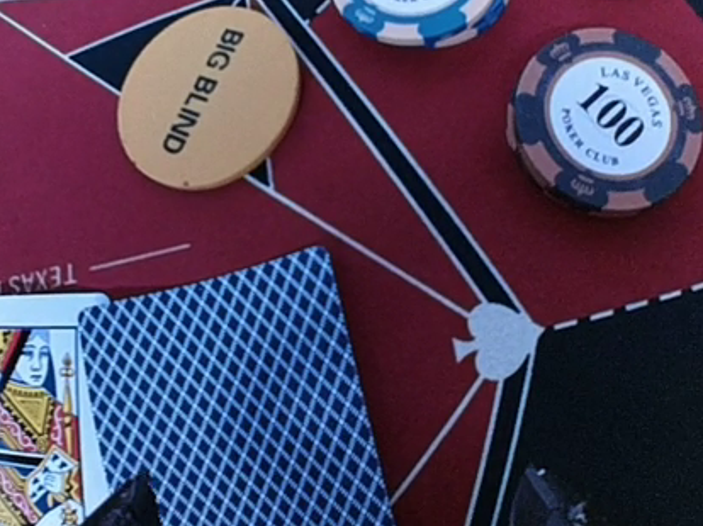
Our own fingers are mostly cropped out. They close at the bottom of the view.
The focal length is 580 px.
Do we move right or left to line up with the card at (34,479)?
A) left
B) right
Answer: A
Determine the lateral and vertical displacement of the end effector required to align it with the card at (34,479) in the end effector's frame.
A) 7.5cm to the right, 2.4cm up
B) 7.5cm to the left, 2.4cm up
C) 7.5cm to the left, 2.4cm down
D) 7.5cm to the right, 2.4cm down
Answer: C
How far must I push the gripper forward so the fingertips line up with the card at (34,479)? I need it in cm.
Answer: 1.9cm
